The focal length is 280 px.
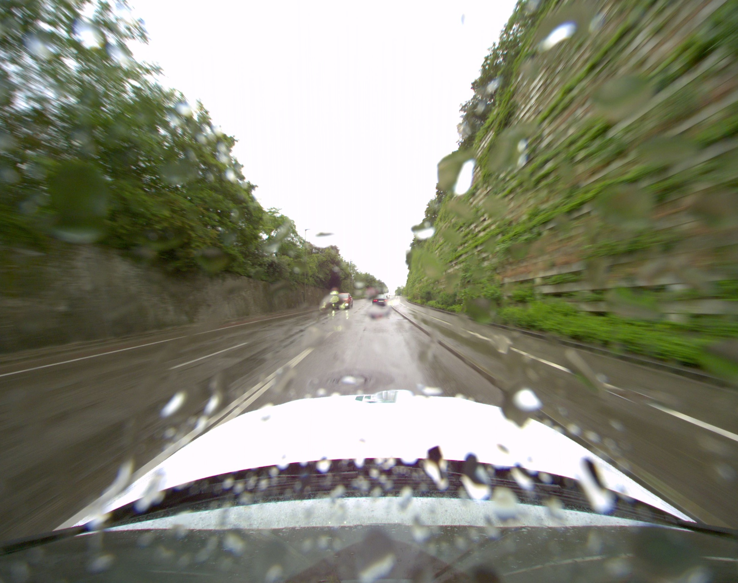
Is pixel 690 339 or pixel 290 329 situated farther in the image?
pixel 290 329

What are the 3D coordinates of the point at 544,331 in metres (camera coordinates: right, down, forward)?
(5.08, 1.22, 8.25)

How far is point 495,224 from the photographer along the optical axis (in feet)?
52.0

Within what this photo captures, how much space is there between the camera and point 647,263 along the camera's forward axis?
632cm

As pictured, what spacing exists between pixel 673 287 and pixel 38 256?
1561cm

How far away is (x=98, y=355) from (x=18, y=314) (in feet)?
7.00

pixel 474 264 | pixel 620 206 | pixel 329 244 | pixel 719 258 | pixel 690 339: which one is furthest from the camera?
pixel 329 244

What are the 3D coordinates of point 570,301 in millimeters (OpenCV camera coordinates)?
(5955, 332, 8377)

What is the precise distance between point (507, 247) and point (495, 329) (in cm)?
447

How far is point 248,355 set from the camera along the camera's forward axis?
23.3 ft

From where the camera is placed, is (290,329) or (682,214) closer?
(682,214)

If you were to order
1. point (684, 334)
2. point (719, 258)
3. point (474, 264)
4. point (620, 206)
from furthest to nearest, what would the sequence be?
point (474, 264), point (620, 206), point (684, 334), point (719, 258)

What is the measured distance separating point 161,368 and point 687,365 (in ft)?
31.7

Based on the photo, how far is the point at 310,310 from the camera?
2588cm

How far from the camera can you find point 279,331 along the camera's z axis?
11653 mm

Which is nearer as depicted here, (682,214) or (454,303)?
(682,214)

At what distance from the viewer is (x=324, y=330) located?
38.2 feet

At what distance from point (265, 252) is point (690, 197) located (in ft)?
75.4

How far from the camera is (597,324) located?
6712 mm

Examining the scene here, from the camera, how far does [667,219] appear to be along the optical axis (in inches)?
233

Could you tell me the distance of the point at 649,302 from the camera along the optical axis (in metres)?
5.99

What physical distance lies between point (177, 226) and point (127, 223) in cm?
161

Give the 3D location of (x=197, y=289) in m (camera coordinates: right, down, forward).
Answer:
(-8.62, -0.04, 13.47)
